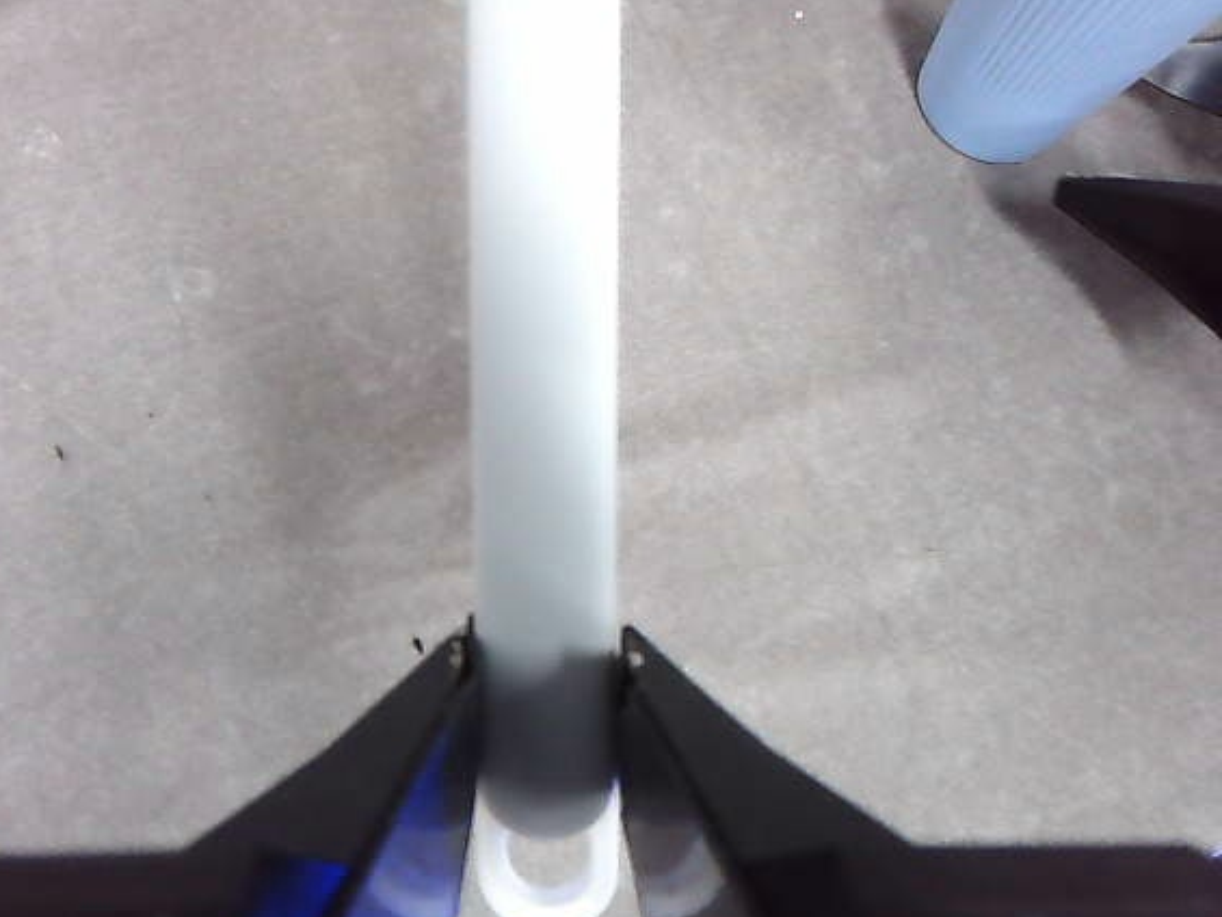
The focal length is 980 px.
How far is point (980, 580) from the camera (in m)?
0.320
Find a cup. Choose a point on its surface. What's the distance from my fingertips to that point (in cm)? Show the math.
Where the fingertips would meet: at (546, 660), depth: about 13.3 cm
Cup: at (1050, 40), depth: about 30.3 cm
Ahead = object depth - fingertip depth = 30.3 - 13.3 = 17.0 cm
Right of the fingertips: about 15.4 cm
Down from the fingertips: about -15.7 cm
Straight-line distance = sqrt(ahead^2 + right^2 + down^2) = sqrt(17.0^2 + 15.4^2 + (-15.7)^2) = 27.8 cm
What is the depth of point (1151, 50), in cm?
29.6
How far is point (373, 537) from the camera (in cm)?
30.4
